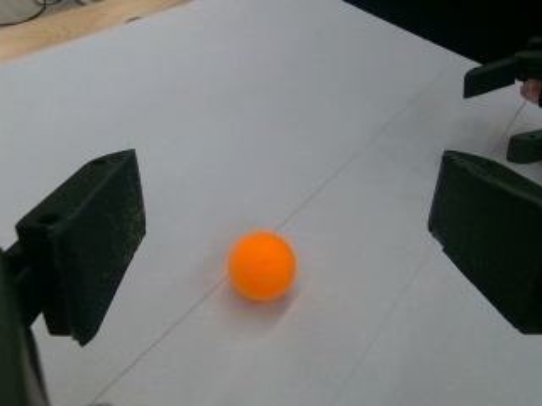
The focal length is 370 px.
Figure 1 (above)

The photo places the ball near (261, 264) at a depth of 20.2 cm.
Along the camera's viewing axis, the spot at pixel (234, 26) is 44.9 cm out.
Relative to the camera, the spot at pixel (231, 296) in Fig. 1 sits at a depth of 22.5 cm.
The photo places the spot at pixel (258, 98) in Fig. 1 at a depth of 36.0 cm.
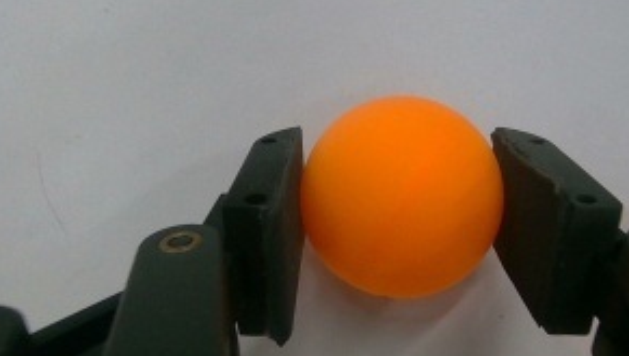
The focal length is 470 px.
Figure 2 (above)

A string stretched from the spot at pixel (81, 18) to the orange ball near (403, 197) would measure 10.2 cm.
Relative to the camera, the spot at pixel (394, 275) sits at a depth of 8.3 cm.
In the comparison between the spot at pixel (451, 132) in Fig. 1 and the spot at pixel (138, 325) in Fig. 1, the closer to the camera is the spot at pixel (138, 325) in Fig. 1.
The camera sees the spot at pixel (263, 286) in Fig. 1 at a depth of 20.2 cm.
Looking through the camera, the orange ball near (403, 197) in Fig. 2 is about 8.2 cm away.
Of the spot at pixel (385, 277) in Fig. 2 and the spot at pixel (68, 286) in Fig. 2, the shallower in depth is the spot at pixel (385, 277) in Fig. 2.
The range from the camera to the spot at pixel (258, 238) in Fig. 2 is 7.8 cm.
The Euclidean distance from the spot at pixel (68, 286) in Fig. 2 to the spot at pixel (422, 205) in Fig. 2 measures 7.8 cm.
